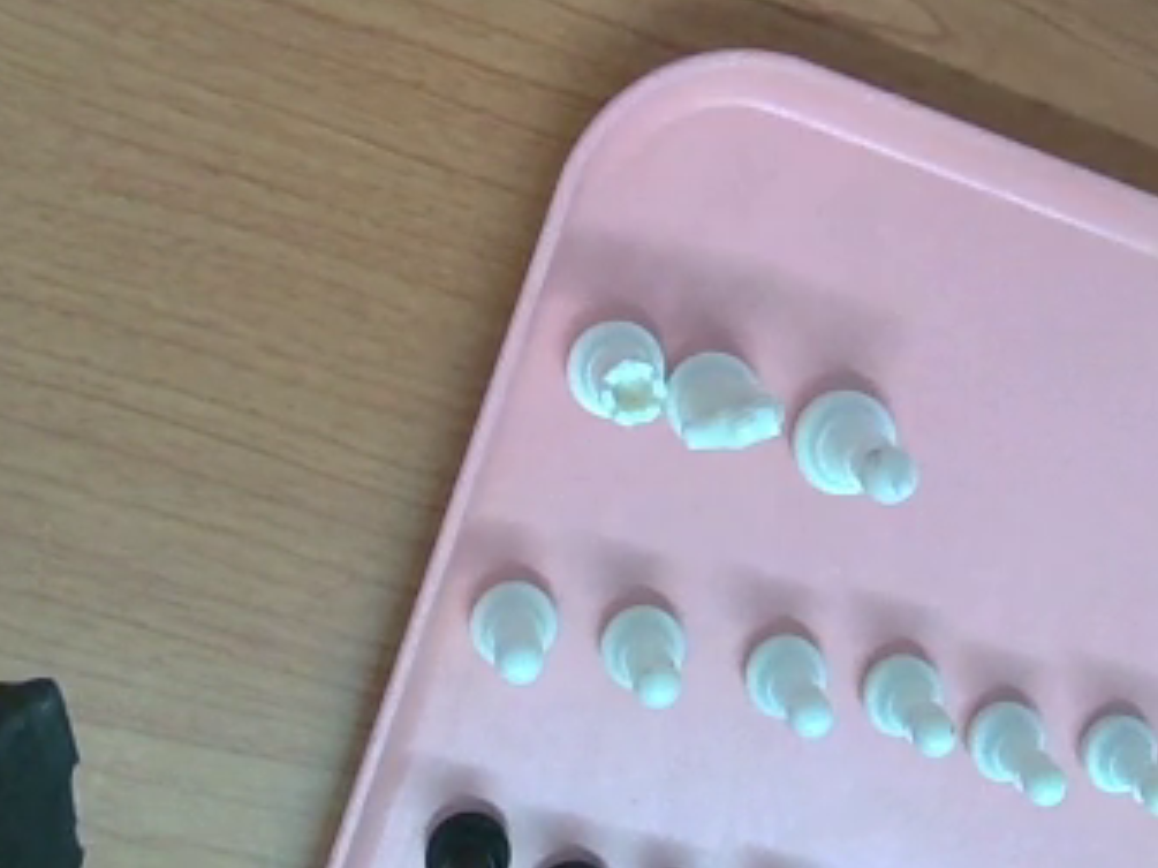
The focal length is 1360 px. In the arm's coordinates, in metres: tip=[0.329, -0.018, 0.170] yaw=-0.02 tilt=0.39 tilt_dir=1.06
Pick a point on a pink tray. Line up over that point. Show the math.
Pink tray: at (1121, 378)
Going straight down, the gripper lands at: (535, 392)
Offset right in the picture ≈ 0.115 m
Offset up in the picture ≈ -0.001 m
Picture right, in the arm's axes = (cos(yaw), sin(yaw)) = (cos(-0.02), sin(-0.02)) = (1.000, -0.020)
Picture up, in the arm's axes = (-sin(yaw), cos(yaw)) = (0.020, 1.000)
Move = offset right × picture right + offset up × picture up = 0.115 × (1.000, -0.020) + (-0.001) × (0.020, 1.000) = (0.115, -0.003) m
Target = tip + move = (0.329, -0.018) + (0.115, -0.003) = (0.444, -0.021) m
Length of the move = √(0.115² + (-0.003)²) = 0.115 m
Lined up before the move (within 0.02 m)? 0.115 ≥ 0.02, so no
